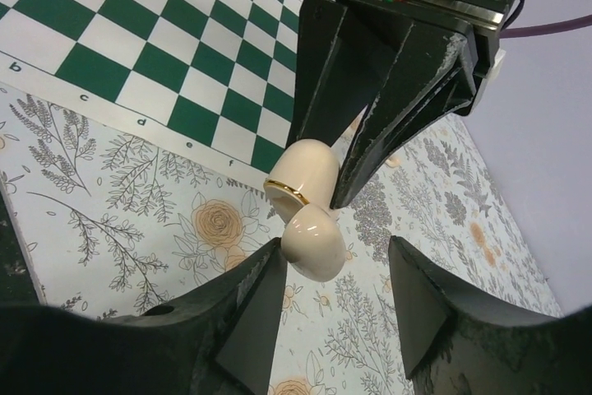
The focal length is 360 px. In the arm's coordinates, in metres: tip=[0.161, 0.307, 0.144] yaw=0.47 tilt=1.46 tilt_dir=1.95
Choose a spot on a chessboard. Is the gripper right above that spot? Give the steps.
Chessboard: at (188, 61)
Where the gripper would land: (336, 245)
Offset right in the picture ≈ -0.063 m
Offset up in the picture ≈ 0.210 m
Picture right, in the arm's axes = (cos(yaw), sin(yaw)) = (cos(0.47), sin(0.47)) = (0.892, 0.453)
Picture up, in the arm's axes = (-sin(yaw), cos(yaw)) = (-0.453, 0.892)
Move = offset right · picture right + offset up · picture up = -0.063 · (0.892, 0.453) + 0.210 · (-0.453, 0.892) = (-0.151, 0.159) m
Target = tip + move = (0.161, 0.307) + (-0.151, 0.159) = (0.010, 0.466) m
Length of the move = √((-0.151)² + 0.159²) = 0.219 m
Lined up (within 0.02 m)? 0.219 ≥ 0.02, so no
